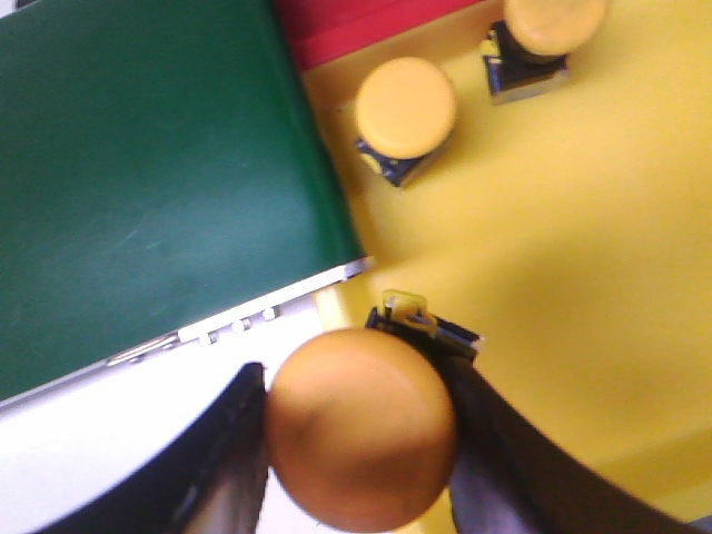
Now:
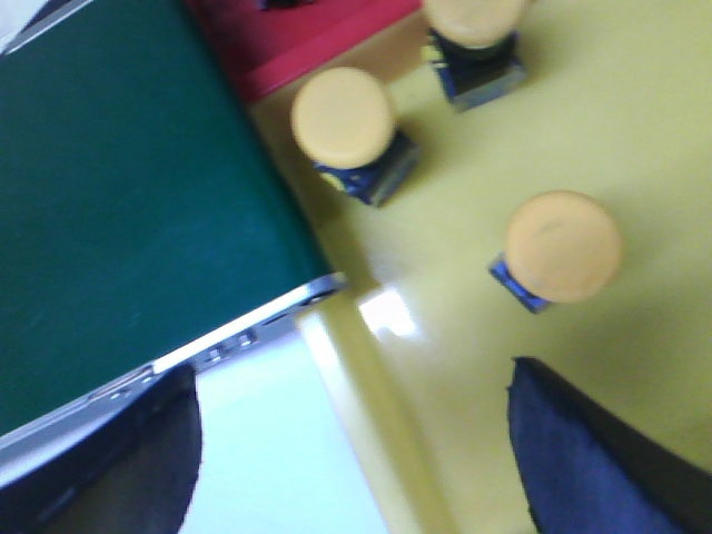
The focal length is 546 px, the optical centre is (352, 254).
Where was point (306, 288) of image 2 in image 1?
[341, 270]
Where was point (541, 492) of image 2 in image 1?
on the gripper
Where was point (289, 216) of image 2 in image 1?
[333, 197]
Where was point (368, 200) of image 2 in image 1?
[398, 184]
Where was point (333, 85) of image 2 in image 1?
[399, 72]
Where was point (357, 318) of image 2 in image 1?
[367, 291]
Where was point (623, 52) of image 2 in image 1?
[660, 72]
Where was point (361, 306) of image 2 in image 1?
[372, 281]
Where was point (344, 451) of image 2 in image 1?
hidden
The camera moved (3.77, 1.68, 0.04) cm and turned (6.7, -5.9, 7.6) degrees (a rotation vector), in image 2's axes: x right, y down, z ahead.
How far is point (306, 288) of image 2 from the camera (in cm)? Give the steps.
Same point in image 1: (341, 270)
Lens distortion: small
With the camera's turn undone = (341, 270) rotated by (-6.7, 5.9, -7.6) degrees = (404, 332)
Shift in x = 404 - 306 = 98 px
Pixels from centre = 404 - 352 = 52 px
Depth = (focal length × move right - pixels from centre × move ahead) / shift = (546 × 3.77 - 52 × 0.04) / 98 = (2058.42 - 2.08) / 98 = 2056.34 / 98 = 21.0 cm
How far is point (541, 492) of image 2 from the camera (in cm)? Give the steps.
Same point in image 1: it moves with the camera, so can't triangulate
Estimated depth ≈ 10.1 cm
